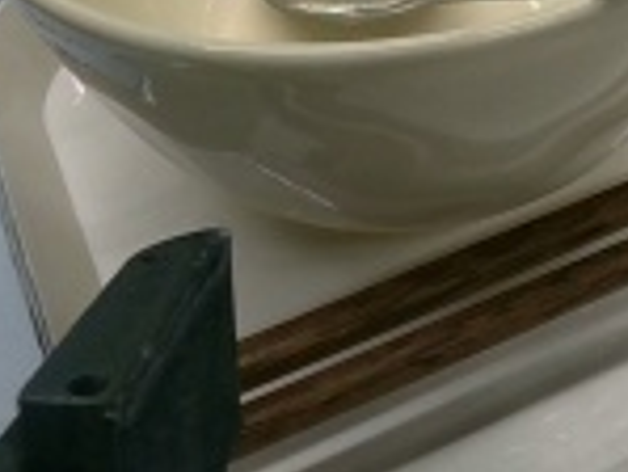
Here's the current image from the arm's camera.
**Tell me the distance from the viewpoint to pixel x=558, y=394.**
The camera is 13.7 centimeters from pixel x=558, y=394.

**Depth of pixel x=158, y=111 from the viewer?**
11.3 centimeters from the camera.

**Find the distance between pixel x=604, y=94 and the camera.**
Estimated at 10.8 centimeters.

**If you measured straight from pixel x=410, y=52 to pixel x=343, y=6 with a ruler, what would you get?**
My estimate is 7.6 centimeters.

**what depth is pixel x=587, y=14 at**
It's roughly 9.1 centimeters from the lens.

